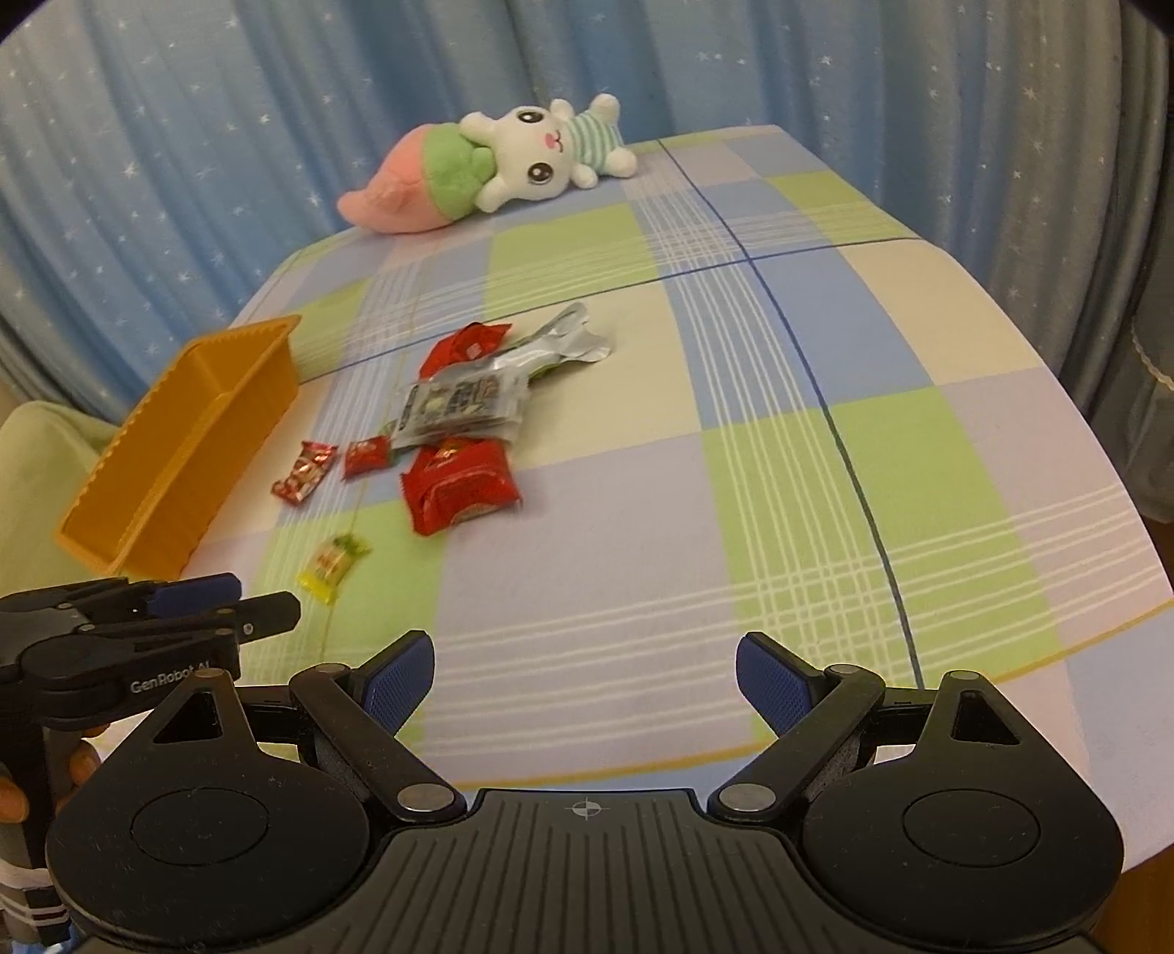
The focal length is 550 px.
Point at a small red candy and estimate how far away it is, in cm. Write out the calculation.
Pixel: (454, 481)
Edge pixels: (405, 499), (506, 461)
Size in the image = √((506 - 405)² + (499 - 461)²) = 108 px
True size ≈ 6.0 cm
Distance = focal length · true size / size in the image = 550 · 6.0 / 108 = 30.6 cm
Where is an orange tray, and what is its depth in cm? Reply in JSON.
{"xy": [152, 534], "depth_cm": 31.0}
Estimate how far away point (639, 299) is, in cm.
39.5
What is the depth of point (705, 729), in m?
0.205
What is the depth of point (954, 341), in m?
0.291
